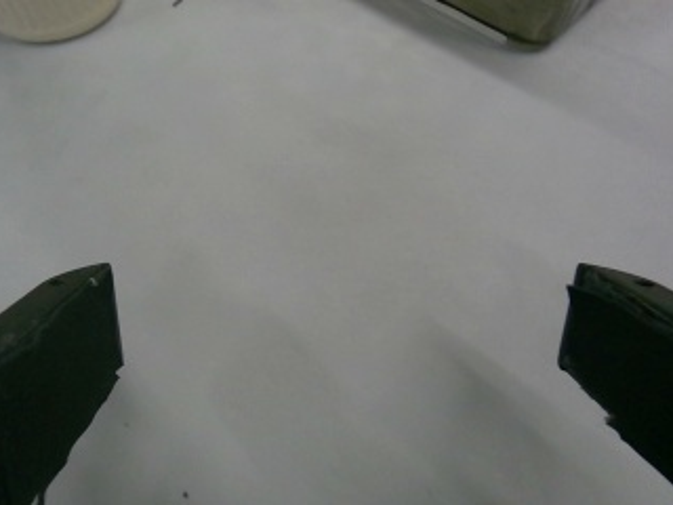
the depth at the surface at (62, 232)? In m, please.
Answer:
0.135 meters.
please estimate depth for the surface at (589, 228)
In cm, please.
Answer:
14.6 centimeters.
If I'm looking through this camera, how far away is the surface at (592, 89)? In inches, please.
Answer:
6.9 inches.
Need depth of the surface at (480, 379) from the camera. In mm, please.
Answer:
122 millimeters.
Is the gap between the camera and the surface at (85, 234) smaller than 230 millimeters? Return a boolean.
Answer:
True
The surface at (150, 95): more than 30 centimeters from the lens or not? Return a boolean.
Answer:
False
